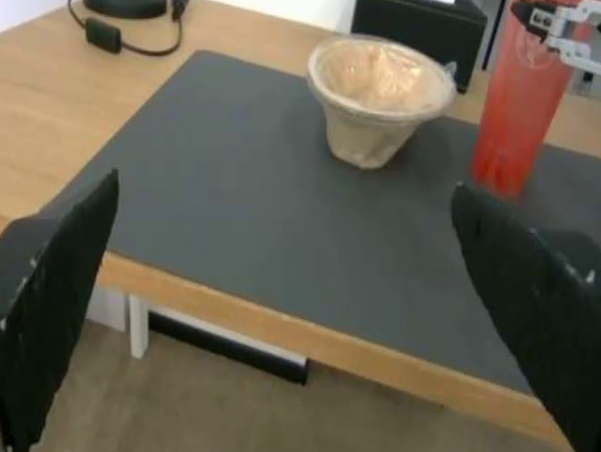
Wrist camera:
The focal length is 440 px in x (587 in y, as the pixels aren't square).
Camera distance of the surface at <388, 279>?
1. 1.526 m
2. 0.170 m
3. 0.735 m
4. 0.354 m
=> 4. 0.354 m
For this image, determine the depth of the surface at <529, 421>.
1. 0.467 m
2. 0.304 m
=> 2. 0.304 m
Can you tell me whether the surface at <256, 177> or the surface at <282, 79> is closer to the camera?
1. the surface at <282, 79>
2. the surface at <256, 177>
=> 2. the surface at <256, 177>
Taking depth into account, what's the distance between the surface at <44, 24> and the surface at <388, 279>?
1. 0.568 m
2. 0.269 m
=> 1. 0.568 m
